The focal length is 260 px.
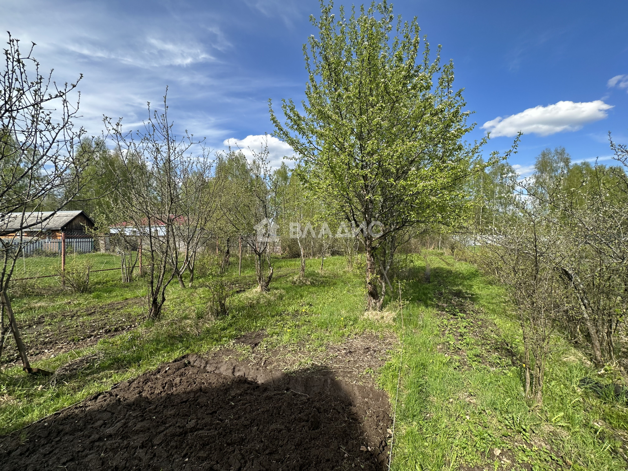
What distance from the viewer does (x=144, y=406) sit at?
2797mm

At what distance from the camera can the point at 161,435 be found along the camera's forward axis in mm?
2369

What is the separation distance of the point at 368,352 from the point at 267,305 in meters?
3.14

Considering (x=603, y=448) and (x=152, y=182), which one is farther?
(x=152, y=182)

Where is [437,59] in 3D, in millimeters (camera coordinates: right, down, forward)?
(2686, -3826, 5570)

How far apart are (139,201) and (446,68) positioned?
7039mm

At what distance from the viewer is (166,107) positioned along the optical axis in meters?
5.07

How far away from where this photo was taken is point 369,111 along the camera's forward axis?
489cm

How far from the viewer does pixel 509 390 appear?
316cm

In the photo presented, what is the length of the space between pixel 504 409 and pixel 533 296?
4.29 feet

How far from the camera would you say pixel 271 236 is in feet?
26.0

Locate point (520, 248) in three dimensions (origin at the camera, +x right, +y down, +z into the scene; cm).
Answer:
(263, 16, 327)

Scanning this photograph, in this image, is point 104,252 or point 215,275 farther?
point 104,252

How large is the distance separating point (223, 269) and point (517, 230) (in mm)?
9990

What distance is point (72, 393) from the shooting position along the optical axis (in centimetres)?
304

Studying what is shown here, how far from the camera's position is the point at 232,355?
4.03 m

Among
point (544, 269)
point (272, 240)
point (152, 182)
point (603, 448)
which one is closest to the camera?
point (603, 448)

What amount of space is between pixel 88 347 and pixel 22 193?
8.82ft

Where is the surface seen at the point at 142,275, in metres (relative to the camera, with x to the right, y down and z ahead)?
(-6.25, 1.46, 9.35)

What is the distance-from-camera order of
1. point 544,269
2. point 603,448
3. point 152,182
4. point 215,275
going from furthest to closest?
1. point 215,275
2. point 152,182
3. point 544,269
4. point 603,448

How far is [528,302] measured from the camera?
9.45 ft

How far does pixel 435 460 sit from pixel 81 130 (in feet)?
16.8
